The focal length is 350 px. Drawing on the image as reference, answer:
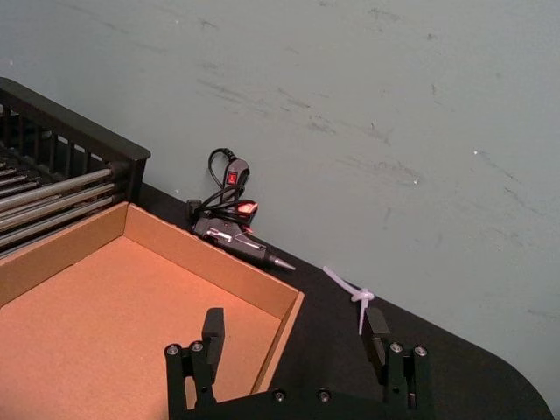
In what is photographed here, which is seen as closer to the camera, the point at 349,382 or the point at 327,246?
the point at 349,382

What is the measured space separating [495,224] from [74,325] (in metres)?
0.392

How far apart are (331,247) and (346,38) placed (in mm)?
226

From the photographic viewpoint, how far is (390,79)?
0.333 metres

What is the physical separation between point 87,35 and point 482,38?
0.443 metres

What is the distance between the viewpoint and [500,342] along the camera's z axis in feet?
1.286

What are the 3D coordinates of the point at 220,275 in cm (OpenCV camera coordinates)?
(-6.0, 5.9, 33.8)

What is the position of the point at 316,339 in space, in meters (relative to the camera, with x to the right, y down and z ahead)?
(0.033, 0.119, 0.330)

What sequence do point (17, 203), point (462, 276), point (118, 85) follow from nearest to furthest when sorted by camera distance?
point (17, 203)
point (462, 276)
point (118, 85)

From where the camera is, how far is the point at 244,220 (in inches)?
15.36

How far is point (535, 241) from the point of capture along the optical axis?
344 millimetres

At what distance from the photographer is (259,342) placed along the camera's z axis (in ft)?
0.990

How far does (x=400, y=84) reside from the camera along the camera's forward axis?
332mm

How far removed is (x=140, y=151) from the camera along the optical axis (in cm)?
34.1

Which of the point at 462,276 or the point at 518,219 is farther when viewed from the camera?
the point at 462,276

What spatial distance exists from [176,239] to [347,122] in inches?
8.33

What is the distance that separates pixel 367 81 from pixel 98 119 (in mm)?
355

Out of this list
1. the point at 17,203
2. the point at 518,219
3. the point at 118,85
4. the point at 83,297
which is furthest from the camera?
the point at 118,85

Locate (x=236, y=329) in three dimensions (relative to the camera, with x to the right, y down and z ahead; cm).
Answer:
(-4.1, 10.2, 30.6)

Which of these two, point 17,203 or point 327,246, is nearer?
point 17,203

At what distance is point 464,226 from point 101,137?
0.381 m

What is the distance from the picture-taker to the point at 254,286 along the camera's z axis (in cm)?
33.1

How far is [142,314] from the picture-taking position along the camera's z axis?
28.4 centimetres
